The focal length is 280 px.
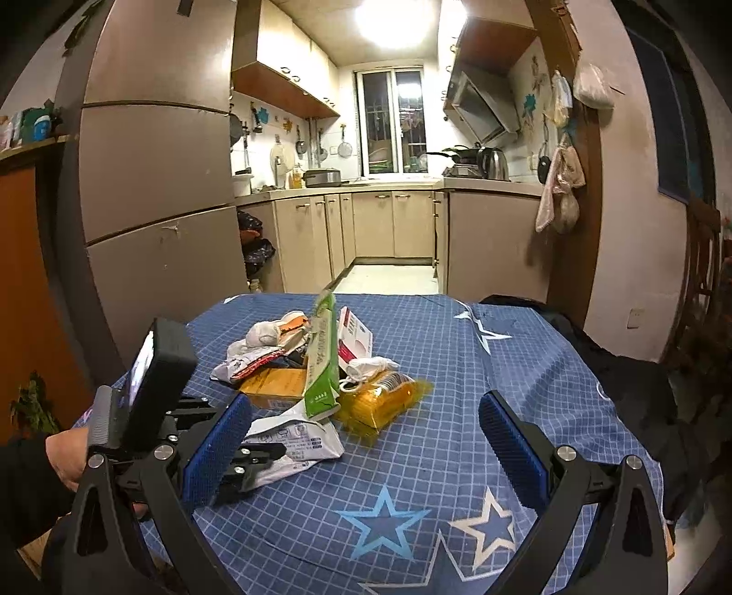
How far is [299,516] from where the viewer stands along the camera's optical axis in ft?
0.61

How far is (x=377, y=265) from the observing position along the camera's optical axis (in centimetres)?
280.2

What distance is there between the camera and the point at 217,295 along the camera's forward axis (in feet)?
2.74

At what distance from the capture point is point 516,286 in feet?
3.80

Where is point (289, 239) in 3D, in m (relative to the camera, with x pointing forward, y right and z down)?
(1.452, -0.414, -0.389)

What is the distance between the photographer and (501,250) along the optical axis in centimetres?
111.8

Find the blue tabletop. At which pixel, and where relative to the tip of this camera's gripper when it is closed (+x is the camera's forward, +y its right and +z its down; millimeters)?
[457, 434], offset (132, 94, 91)

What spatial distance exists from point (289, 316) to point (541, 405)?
16.87 inches

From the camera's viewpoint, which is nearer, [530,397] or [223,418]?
[223,418]

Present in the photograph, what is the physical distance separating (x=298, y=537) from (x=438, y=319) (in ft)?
1.35

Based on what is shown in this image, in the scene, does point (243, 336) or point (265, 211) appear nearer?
point (243, 336)

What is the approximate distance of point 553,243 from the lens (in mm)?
1032

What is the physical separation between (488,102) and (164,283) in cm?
190.6

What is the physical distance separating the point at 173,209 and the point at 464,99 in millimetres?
2117

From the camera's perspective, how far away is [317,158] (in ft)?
9.09

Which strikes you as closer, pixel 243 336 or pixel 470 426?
pixel 470 426

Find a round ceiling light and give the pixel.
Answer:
(396,21)

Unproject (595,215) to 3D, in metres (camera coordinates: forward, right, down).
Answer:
(0.714, 0.823, -0.342)

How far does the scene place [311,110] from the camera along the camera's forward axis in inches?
88.29
